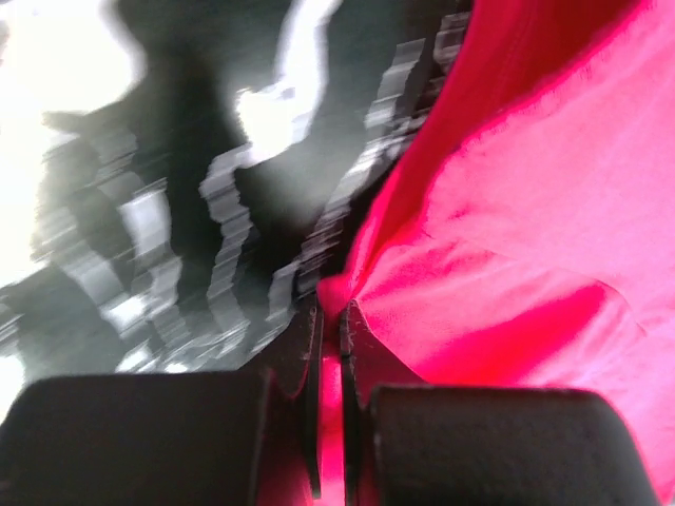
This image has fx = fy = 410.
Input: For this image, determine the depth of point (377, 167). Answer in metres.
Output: 0.136 meters.
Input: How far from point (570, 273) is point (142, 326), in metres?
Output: 0.182 meters.
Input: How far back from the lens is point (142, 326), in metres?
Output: 0.131 meters.
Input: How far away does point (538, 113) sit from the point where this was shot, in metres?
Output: 0.142 meters.
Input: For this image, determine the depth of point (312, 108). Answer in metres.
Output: 0.119 meters.
